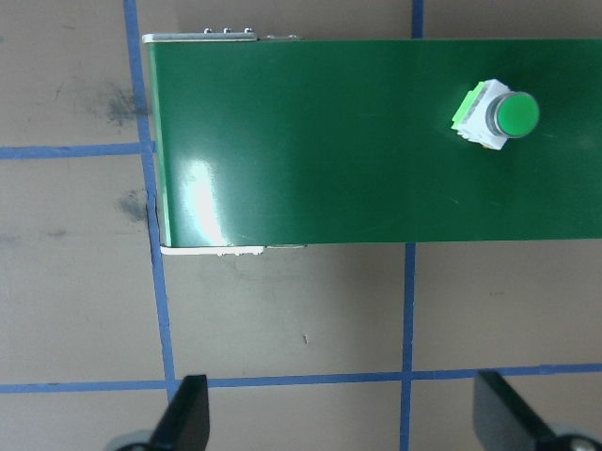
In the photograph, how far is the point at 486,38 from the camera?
1.235ft

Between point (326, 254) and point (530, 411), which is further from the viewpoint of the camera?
point (326, 254)

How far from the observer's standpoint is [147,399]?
0.45 meters

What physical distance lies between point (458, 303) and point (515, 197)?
0.14 m

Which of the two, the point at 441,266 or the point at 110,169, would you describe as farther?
the point at 441,266

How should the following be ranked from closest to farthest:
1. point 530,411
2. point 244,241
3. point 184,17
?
point 530,411
point 244,241
point 184,17

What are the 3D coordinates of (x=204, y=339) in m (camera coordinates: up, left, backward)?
(-0.116, 0.101, -0.432)

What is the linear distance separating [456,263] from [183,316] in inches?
10.65

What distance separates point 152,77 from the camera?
1.028 feet

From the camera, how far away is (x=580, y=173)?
1.097ft

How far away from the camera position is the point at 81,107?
38.2 cm

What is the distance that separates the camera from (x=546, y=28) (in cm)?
37.6

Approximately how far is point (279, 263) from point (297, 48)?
0.20m

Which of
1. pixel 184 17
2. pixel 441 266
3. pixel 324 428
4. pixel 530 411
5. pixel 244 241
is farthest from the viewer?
pixel 324 428

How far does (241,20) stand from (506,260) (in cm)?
32.9

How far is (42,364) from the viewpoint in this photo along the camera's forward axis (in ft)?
1.43

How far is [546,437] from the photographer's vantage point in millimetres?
108

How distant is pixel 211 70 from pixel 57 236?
0.739 ft

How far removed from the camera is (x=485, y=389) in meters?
0.14

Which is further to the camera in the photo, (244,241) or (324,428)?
(324,428)

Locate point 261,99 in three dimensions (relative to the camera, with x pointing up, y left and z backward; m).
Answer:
(0.090, 0.032, -0.318)

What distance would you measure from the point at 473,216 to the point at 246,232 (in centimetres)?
17.7

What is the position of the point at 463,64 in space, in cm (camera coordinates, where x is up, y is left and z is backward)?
(11.5, -11.4, -31.6)
